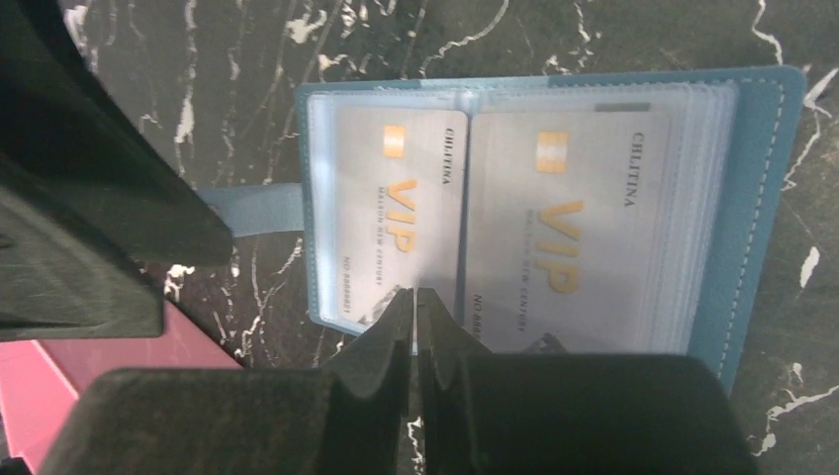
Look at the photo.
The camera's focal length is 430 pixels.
| the teal-blue card holder at (762, 198) distance (gripper tips) | 105 mm. |
